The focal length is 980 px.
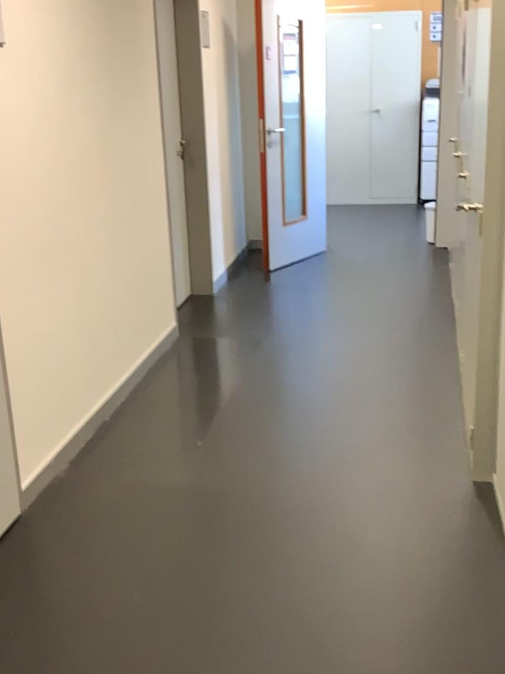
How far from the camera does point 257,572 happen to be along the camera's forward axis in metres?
3.02

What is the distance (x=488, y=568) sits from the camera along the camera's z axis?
2.97m

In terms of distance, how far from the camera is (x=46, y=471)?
382 cm

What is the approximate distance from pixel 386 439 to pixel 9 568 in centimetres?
164

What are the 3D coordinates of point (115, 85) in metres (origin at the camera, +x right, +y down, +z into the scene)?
(-0.63, -1.15, 4.62)

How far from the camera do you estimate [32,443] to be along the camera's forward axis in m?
3.72

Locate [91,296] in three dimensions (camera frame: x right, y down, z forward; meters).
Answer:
(-0.71, -0.18, 4.37)

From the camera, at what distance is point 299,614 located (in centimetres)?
278

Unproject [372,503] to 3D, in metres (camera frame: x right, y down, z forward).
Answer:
(0.43, 0.60, 3.46)

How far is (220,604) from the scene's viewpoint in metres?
2.84

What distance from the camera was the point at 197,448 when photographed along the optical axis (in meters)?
4.01

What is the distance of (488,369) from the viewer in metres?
3.67

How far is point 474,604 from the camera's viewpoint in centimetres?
277
